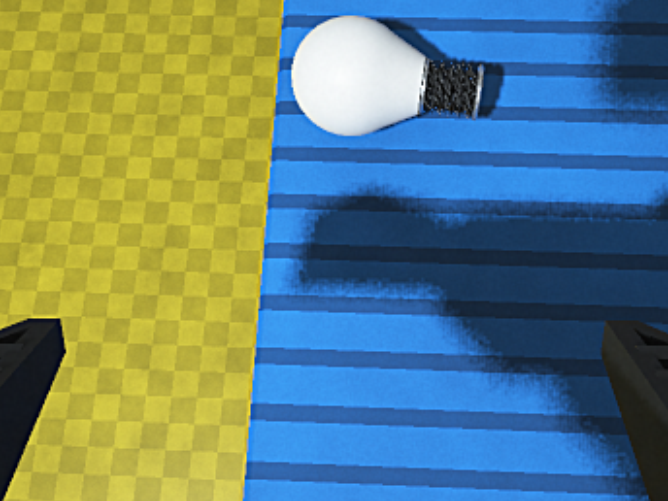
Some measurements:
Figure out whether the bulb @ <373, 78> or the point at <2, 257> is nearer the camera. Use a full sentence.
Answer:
For the point at <2, 257> versus the bulb @ <373, 78>, closer to the camera is the bulb @ <373, 78>.
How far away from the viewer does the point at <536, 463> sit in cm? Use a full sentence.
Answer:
The range from the camera to the point at <536, 463> is 23.0 cm.
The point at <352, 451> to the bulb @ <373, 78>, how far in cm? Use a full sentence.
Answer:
The estimated distance from the bulb @ <373, 78> to the point at <352, 451> is 10.2 cm.
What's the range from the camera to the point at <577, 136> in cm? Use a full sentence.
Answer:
The z-distance from the camera to the point at <577, 136> is 25.6 cm.
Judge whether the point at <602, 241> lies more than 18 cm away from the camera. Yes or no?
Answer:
yes
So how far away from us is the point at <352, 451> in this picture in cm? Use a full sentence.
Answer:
The point at <352, 451> appears at a camera distance of 23.4 cm.
